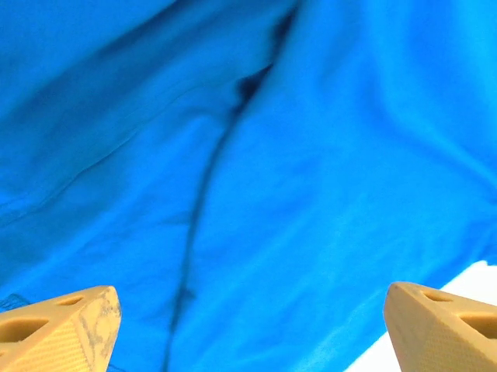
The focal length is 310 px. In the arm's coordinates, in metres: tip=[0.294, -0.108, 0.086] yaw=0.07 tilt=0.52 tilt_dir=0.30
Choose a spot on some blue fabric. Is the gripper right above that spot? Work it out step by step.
Blue fabric: at (247, 164)
Spot straight below the gripper: (176, 211)
Error right in the image ≈ 0.040 m
Error up in the image ≈ 0.021 m
Image right, in the arm's axes = (cos(yaw), sin(yaw)) = (cos(0.07), sin(0.07)) = (0.998, 0.070)
Image up, in the arm's axes = (-sin(yaw), cos(yaw)) = (-0.070, 0.998)
Move = error right * image right + error up * image up = 0.040 * (0.998, 0.070) + 0.021 * (-0.070, 0.998) = (0.038, 0.024) m
Target = tip + move = (0.294, -0.108) + (0.038, 0.024) = (0.332, -0.084) m
Length of the move = sqrt(0.038^2 + 0.024^2) = 0.045 m
Lined up (within 0.02 m)? 0.045 >= 0.02, so no
